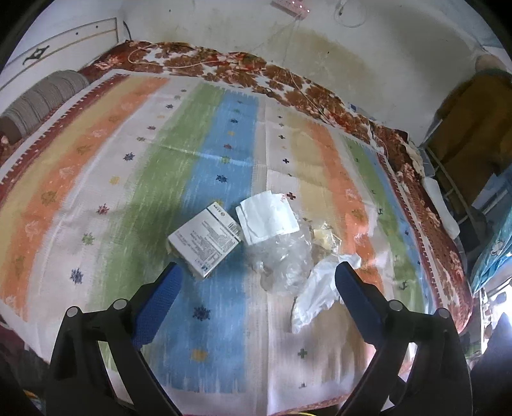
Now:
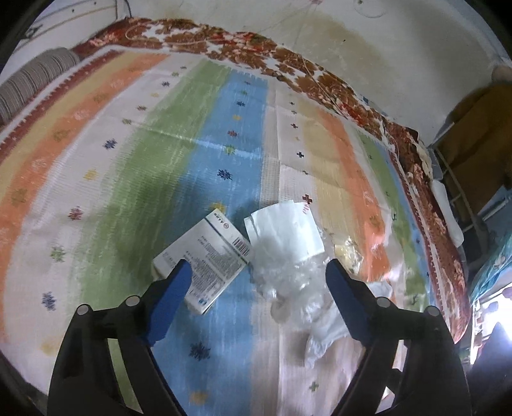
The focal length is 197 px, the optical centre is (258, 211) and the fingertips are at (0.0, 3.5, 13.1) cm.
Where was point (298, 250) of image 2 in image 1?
[275, 227]
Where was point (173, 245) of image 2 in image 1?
[183, 226]
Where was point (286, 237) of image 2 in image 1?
[266, 218]
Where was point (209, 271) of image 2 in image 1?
[209, 246]
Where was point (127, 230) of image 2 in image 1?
[146, 220]
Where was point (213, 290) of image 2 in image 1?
[212, 260]
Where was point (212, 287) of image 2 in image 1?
[212, 257]
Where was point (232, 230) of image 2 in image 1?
[227, 217]
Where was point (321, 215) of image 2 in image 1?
[304, 209]
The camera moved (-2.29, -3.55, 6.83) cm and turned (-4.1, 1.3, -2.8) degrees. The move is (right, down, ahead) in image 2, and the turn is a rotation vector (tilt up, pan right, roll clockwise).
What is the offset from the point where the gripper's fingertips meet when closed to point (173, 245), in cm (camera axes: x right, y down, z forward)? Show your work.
Match in image 1: (183, 226)
Lens distortion: small
Corrected for the turn = (183, 226) rotated by (4.1, -1.3, 2.8) degrees = (178, 208)
Shift in y = 208 − 245 = -37 px
Pixels from centre = 208 − 211 = -3 px
Depth = (focal length × move down − pixels from centre × move ahead) ÷ shift = (197 × (-3.55) − (-3) × 6.83) ÷ (-37) = (-699.35 − (-20.49)) ÷ (-37) = -678.86 ÷ (-37) = 18.3 cm
Right of the camera ≈ -8.6 cm
Down from the camera ≈ 3.4 cm
Offset = (right, down, depth) − fingertips = (-8.6, 3.4, 18.3) − (0.0, 3.5, 13.1) = (-8.6, -0.1, 5.2) cm
Between the fingers? no
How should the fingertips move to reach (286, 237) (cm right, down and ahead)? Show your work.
Match in image 1: (266, 218)
Lens distortion: small
Corrected for the turn = (266, 218) rotated by (4.1, -1.3, 2.8) degrees = (262, 204)
Shift in y = 204 − 237 = -33 px
Pixels from centre = 204 − 211 = -7 px
Depth = (focal length × move down − pixels from centre × move ahead) ÷ shift = (197 × (-3.55) − (-7) × 6.83) ÷ (-33) = (-699.35 − (-47.81)) ÷ (-33) = -651.54 ÷ (-33) = 19.7 cm
Right of the camera = (x − centre x) × depth ÷ focal length = (286 − 258) × 19.7 ÷ 197 = 2.8 cm
Down from the camera = (y − centre y) × depth ÷ focal length = (237 − 211) × 19.7 ÷ 197 = 2.6 cm
Offset = (right, down, depth) − fingertips = (2.8, 2.6, 19.7) − (0.0, 3.5, 13.1) = (2.8, -0.9, 6.6) cm
Between the fingers? no
